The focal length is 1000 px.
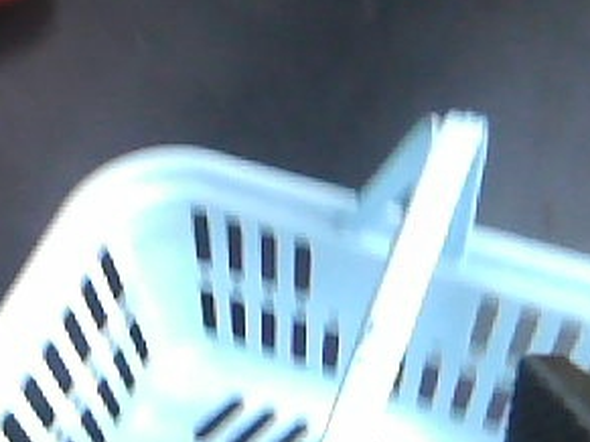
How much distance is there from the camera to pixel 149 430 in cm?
51.8

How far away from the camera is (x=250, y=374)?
53.2 centimetres

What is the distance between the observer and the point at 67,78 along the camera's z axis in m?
0.66

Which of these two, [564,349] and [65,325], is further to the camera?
[65,325]

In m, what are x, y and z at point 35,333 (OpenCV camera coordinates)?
(-0.104, 0.045, 0.400)

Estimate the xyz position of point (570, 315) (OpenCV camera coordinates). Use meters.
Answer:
(0.106, 0.036, 0.394)

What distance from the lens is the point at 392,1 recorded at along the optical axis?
696mm

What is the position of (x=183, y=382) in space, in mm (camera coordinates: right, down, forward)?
(-59, 86, 532)

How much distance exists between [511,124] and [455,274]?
250 mm

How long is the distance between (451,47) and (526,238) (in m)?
0.16

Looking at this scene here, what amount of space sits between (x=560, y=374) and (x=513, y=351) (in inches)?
12.84

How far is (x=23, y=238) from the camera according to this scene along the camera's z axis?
1.935 feet

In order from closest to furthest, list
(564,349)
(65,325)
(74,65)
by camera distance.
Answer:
1. (564,349)
2. (65,325)
3. (74,65)

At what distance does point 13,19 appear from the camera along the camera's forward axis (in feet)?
2.27

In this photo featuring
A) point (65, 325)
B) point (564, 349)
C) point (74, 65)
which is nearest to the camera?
point (564, 349)

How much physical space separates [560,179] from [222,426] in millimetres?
250

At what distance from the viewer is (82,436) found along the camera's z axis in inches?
18.36

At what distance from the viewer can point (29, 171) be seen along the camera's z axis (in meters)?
0.62

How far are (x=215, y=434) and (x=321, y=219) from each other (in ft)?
0.52

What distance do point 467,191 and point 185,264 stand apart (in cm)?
18.2

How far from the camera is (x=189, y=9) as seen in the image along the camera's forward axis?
0.70 metres

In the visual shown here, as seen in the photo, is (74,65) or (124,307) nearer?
(124,307)
